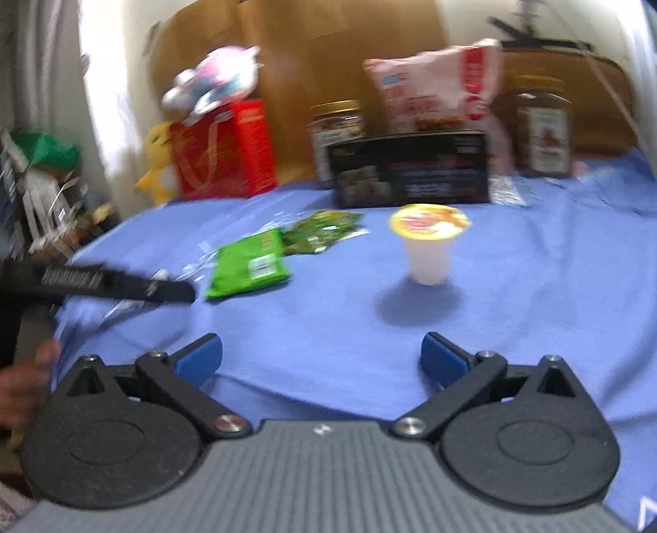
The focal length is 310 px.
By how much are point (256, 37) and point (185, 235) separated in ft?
1.55

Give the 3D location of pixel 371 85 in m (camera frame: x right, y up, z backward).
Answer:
(0.092, 0.337, -0.498)

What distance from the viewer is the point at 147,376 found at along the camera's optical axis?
0.07 meters

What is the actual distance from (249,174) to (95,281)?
45.0 centimetres

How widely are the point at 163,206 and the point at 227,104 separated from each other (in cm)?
28.0

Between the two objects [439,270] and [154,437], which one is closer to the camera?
[154,437]

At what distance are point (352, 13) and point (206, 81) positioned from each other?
305 mm

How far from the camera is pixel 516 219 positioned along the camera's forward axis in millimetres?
248

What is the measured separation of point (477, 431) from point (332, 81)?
24.21 inches

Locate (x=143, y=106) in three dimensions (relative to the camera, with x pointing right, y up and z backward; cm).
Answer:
(-53.3, 46.9, -70.6)

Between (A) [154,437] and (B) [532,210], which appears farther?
(B) [532,210]

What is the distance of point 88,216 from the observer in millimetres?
649

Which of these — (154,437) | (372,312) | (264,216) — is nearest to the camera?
(154,437)

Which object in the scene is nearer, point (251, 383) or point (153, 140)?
point (251, 383)

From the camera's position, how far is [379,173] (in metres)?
0.35

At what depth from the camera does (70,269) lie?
5.09 inches

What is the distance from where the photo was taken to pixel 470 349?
0.14m

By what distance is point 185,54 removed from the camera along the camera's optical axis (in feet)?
1.91

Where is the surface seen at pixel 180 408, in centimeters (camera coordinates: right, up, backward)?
(-3.4, -3.5, -6.1)

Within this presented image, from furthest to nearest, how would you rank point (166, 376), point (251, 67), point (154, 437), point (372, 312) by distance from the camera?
point (251, 67)
point (372, 312)
point (166, 376)
point (154, 437)

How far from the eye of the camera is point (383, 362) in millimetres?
146

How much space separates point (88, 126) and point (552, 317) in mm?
1047

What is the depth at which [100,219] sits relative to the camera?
0.67 metres
